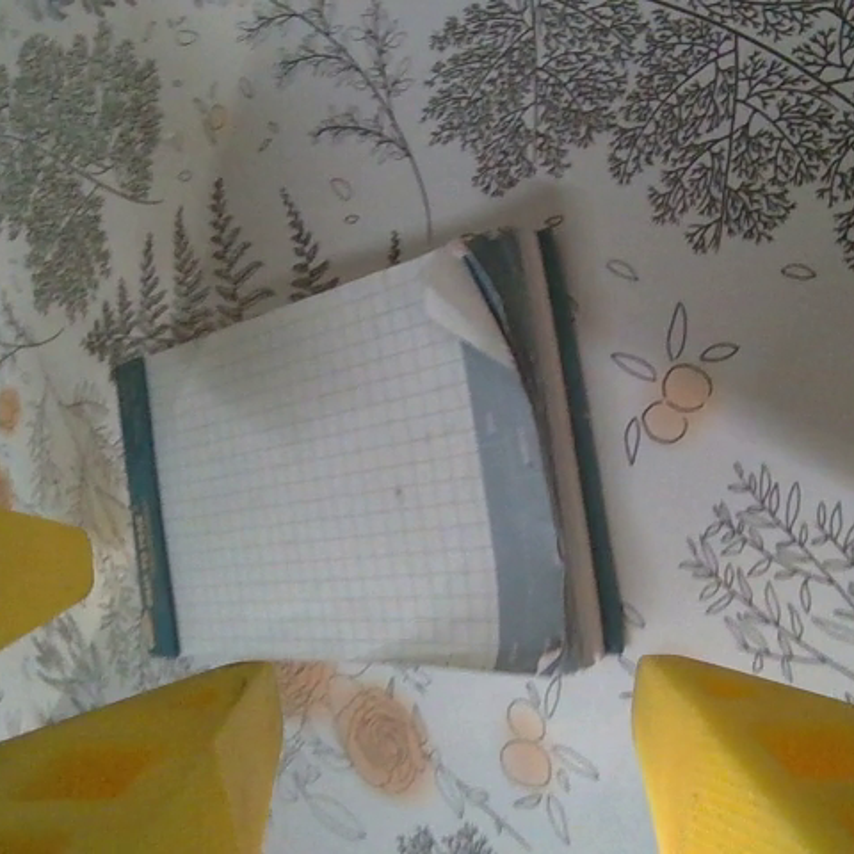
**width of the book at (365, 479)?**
8.9 centimetres

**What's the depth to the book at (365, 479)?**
16.5 centimetres

